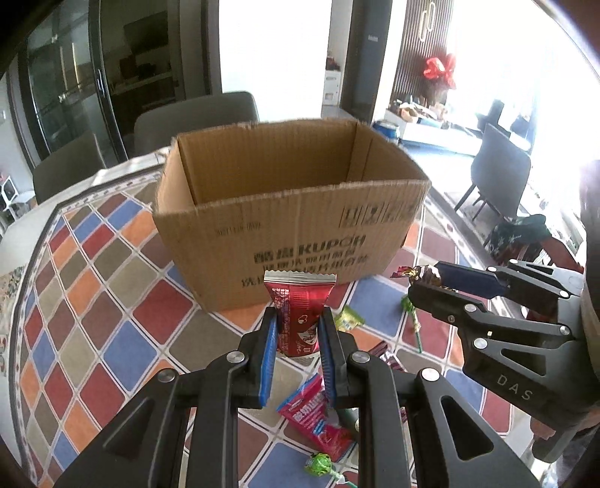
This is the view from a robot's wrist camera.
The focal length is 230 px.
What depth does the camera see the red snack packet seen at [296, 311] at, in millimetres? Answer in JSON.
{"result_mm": 109}

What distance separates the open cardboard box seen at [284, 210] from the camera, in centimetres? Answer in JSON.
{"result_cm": 15.2}

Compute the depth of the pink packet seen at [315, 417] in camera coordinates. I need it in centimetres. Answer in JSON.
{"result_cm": 17.0}

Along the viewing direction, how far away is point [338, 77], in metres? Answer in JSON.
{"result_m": 2.562}

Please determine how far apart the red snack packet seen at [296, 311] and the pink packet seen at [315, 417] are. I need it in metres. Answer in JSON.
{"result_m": 0.134}

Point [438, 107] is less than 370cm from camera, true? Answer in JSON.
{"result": true}

